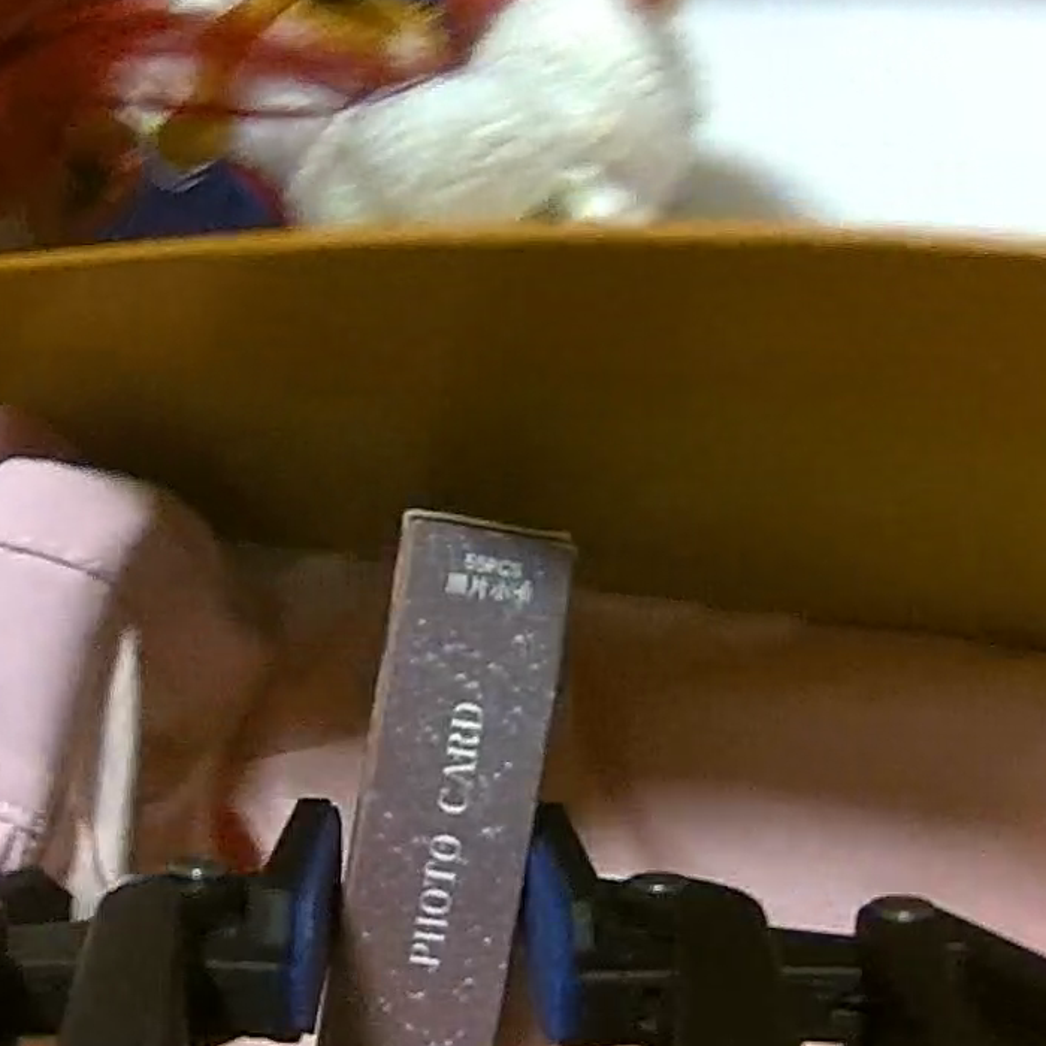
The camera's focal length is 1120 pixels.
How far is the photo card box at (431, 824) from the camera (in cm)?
12.6
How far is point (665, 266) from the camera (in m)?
0.11
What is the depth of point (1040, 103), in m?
0.21
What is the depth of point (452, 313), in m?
0.13
